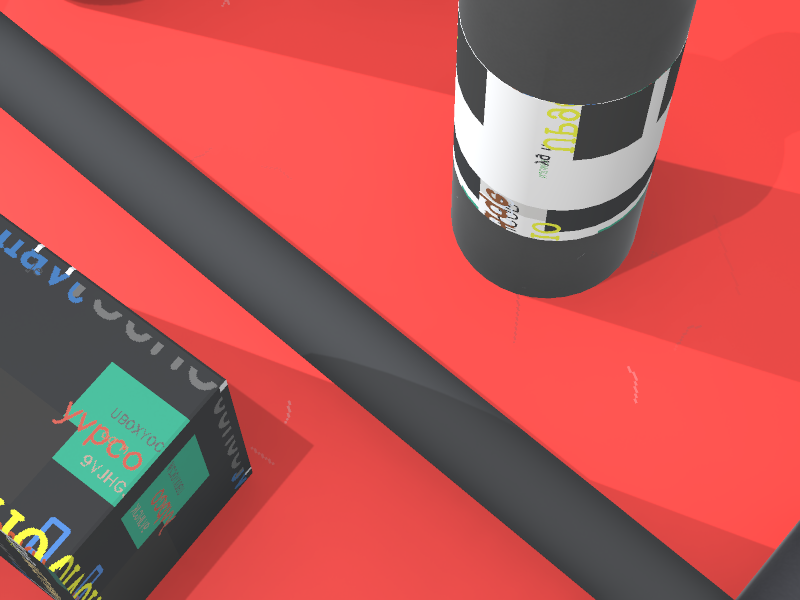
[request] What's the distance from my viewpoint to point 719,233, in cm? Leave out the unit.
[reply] 52.2
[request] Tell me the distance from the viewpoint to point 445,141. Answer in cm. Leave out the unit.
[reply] 53.8
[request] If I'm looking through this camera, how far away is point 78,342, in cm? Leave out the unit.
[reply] 42.6
